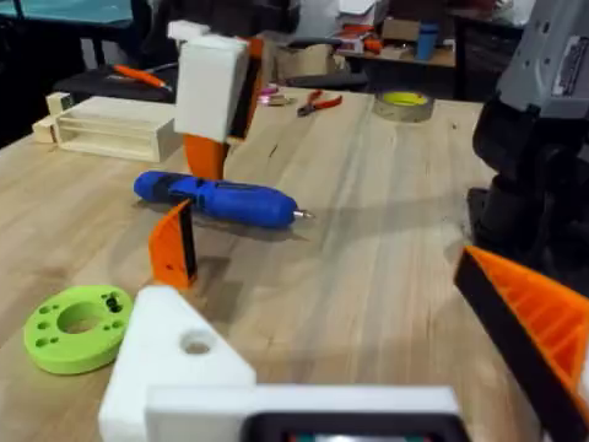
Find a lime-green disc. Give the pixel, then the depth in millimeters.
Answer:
[79, 328], 366 millimeters

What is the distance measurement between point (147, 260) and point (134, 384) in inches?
14.00

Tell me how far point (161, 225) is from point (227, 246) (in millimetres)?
104

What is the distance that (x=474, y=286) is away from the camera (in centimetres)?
20.3

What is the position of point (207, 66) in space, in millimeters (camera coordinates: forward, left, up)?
(263, 52, 91)

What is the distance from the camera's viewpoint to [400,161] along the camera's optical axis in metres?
0.675

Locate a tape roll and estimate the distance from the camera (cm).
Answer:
(403,103), 81.9 cm

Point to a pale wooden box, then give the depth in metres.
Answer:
(115, 127), 0.653 metres

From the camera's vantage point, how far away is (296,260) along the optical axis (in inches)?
18.28

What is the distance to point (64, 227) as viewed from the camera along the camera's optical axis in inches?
19.59

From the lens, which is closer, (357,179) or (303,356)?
(303,356)

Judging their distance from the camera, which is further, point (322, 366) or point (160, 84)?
point (160, 84)

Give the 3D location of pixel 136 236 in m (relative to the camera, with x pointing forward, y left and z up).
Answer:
(0.489, 0.178, -0.017)

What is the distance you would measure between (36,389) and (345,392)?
30.5 centimetres

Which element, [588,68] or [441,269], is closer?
[588,68]

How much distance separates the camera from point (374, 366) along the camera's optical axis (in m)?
0.355

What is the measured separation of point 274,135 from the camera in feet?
2.456

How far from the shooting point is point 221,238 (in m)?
0.491

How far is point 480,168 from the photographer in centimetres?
66.2

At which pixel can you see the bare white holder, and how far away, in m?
(177, 357), 0.125 m

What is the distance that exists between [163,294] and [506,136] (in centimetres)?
36.5
